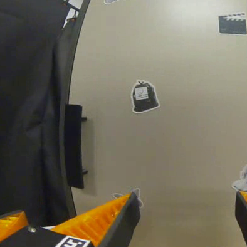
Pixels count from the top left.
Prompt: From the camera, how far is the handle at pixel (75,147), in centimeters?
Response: Close to 31.2 cm.

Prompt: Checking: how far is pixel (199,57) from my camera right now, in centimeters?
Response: Somewhere near 25.8 cm.

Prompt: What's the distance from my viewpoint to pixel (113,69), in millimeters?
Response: That's 313 mm.

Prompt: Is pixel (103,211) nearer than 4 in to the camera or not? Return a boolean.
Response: false

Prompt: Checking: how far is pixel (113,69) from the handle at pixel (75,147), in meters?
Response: Roughly 0.151 m in a straight line.

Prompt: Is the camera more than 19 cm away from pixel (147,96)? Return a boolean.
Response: true

